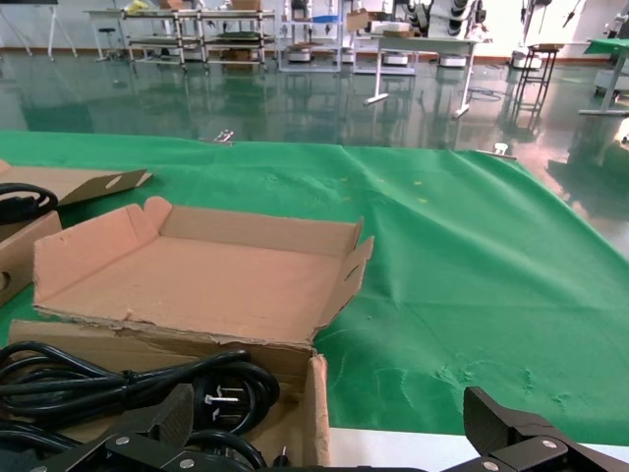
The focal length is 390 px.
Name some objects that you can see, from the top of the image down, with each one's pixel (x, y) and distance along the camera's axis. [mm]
1. open cardboard box: [356, 20], 3206 mm
2. metal shelf rack: [289, 24], 4743 mm
3. white folding table: [463, 47], 2729 mm
4. black stool: [550, 50], 3582 mm
5. metal shelf rack: [357, 68], 4707 mm
6. open cardboard box: [70, 186], 422 mm
7. black power cable: [14, 209], 383 mm
8. green cloth: [477, 273], 390 mm
9. open cardboard box: [162, 283], 345 mm
10. black power cable: [43, 383], 249 mm
11. black power cable: [25, 434], 233 mm
12. black power cable: [205, 439], 212 mm

